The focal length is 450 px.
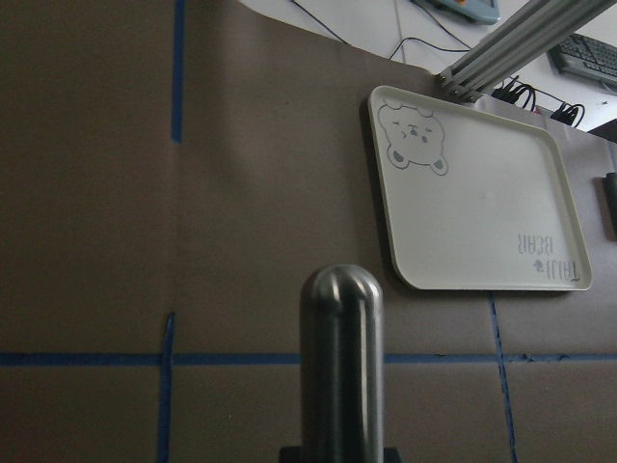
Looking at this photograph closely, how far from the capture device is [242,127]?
1.518 ft

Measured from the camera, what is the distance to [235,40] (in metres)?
0.488

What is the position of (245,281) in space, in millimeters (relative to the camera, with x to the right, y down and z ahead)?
(-59, 44, 418)

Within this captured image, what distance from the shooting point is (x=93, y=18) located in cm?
41.9

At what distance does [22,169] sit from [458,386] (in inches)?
18.89

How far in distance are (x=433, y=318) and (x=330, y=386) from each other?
432mm

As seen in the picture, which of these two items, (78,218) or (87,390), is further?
(78,218)

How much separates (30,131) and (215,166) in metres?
0.155

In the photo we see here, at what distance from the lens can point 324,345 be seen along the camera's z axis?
4.49 inches

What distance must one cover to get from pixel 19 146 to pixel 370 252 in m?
0.343

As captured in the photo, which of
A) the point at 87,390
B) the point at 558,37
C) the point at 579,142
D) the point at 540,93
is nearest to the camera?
the point at 87,390

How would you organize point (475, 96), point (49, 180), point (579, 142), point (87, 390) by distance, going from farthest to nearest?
point (579, 142)
point (475, 96)
point (49, 180)
point (87, 390)

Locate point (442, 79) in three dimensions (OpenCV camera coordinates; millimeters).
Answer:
(191, -220, 638)

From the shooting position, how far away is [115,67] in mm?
414

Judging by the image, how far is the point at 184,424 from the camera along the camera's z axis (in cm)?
35.9

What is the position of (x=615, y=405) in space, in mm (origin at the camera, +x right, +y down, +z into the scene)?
(439, 246, 638)

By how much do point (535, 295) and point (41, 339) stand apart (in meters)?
0.584

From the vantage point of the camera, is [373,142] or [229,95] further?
[373,142]

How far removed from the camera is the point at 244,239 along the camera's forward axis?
42.9 cm

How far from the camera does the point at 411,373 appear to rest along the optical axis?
481 mm

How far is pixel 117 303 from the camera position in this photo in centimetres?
35.9

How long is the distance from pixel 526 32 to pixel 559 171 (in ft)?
0.890

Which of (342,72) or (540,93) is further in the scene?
(540,93)
